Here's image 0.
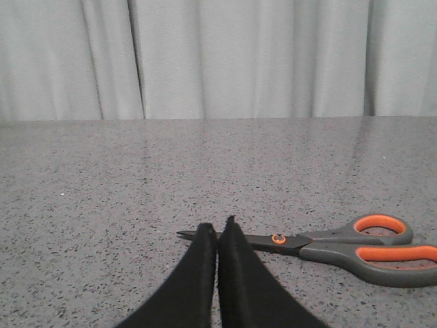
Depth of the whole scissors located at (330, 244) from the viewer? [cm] Around 25.9 cm
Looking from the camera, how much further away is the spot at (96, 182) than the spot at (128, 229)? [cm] Around 8.3 cm
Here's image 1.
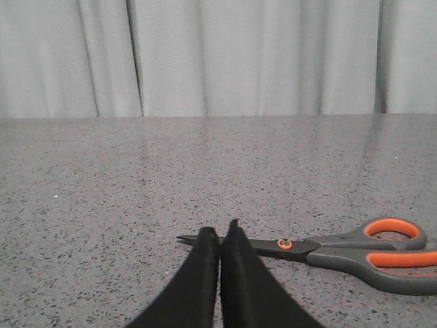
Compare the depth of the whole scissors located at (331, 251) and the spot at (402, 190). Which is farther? The spot at (402, 190)
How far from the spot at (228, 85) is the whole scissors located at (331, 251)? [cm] Around 39.1 cm
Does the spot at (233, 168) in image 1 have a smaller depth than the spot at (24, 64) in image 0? Yes
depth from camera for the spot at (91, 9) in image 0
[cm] Around 51.8 cm
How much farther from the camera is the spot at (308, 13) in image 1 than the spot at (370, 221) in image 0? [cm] 26.7 cm
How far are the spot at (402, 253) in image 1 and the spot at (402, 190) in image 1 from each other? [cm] Around 12.5 cm
